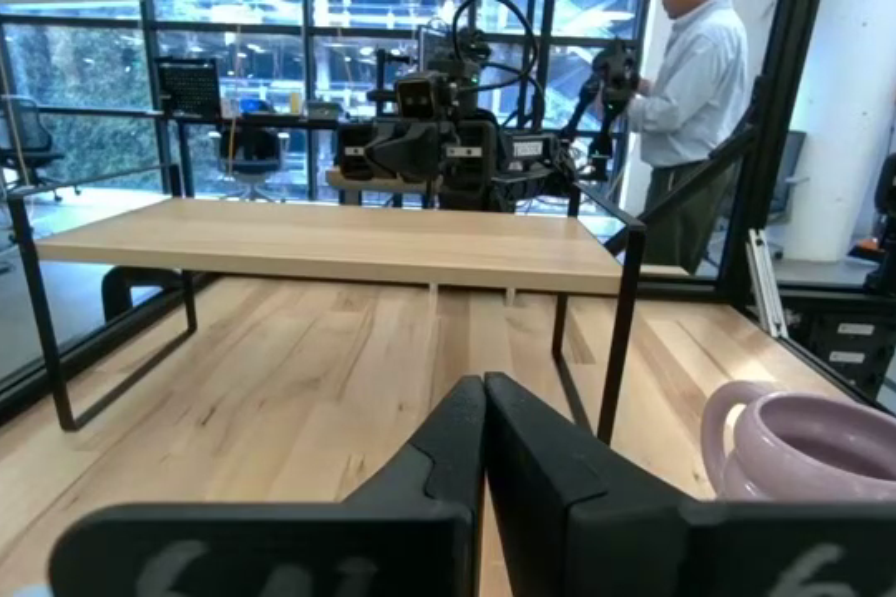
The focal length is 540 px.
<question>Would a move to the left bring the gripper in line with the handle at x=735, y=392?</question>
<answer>No.</answer>
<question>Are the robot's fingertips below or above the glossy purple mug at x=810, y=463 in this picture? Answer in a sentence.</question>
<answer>The robot's fingertips appear above the glossy purple mug at x=810, y=463 in the picture.</answer>
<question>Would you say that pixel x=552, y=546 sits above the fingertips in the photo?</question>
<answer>No.</answer>
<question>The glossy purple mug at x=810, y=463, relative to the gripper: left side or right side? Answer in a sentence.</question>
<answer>With the gripper as reference, the glossy purple mug at x=810, y=463 sits to the right.</answer>
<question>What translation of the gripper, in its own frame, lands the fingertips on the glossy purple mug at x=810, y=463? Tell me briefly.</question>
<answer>Move 15.4 centimeters right, 8.8 centimeters down and 9.7 centimeters forward.</answer>
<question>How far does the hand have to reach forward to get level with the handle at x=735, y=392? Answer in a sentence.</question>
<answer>The approach depth from the fingertips to the handle at x=735, y=392 is about 19.3 centimeters.</answer>
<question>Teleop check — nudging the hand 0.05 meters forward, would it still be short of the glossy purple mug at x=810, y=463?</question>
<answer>Yes.</answer>
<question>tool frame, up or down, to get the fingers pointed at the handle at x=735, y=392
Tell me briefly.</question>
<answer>It's down.</answer>
